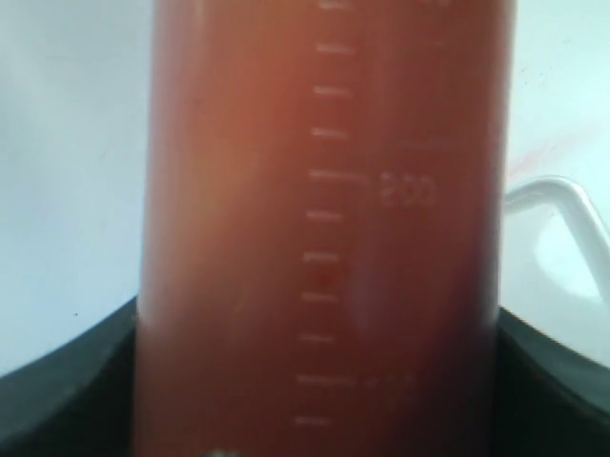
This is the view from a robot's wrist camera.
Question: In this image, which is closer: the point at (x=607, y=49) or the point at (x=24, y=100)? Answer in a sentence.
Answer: The point at (x=607, y=49) is nearer.

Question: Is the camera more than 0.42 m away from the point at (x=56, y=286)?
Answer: yes

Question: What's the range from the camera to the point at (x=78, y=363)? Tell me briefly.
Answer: Roughly 0.081 m from the viewpoint.

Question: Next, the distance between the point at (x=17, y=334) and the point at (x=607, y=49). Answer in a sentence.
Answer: They're about 0.638 m apart.

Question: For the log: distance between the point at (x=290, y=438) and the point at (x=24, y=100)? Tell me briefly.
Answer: ~0.510 m

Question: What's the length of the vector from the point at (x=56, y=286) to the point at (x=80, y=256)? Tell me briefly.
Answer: roughly 0.040 m

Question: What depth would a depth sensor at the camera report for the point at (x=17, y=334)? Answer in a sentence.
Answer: The point at (x=17, y=334) sits about 0.518 m away.

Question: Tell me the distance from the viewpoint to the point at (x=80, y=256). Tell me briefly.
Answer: Close to 0.545 m.

